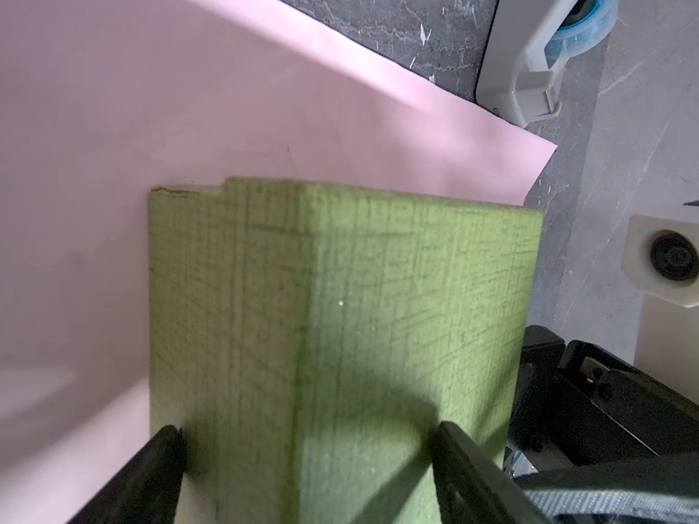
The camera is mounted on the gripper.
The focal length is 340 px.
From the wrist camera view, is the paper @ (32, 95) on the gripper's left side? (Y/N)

Y.

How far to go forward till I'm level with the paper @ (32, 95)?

I'd say 3 centimeters.

